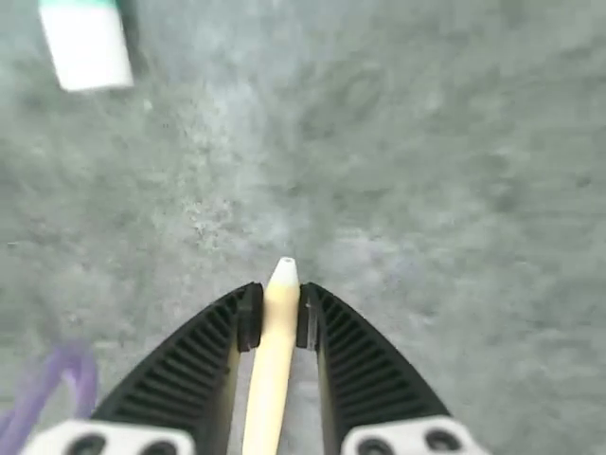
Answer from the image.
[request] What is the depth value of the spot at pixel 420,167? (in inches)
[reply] 5.7 inches
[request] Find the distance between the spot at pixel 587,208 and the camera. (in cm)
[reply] 14.3 centimetres
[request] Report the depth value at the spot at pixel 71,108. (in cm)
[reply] 15.1 centimetres
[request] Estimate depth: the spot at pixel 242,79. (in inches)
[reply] 5.6 inches
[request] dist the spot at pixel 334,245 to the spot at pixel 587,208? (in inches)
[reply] 3.4 inches
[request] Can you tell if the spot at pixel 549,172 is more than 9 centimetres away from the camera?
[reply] yes
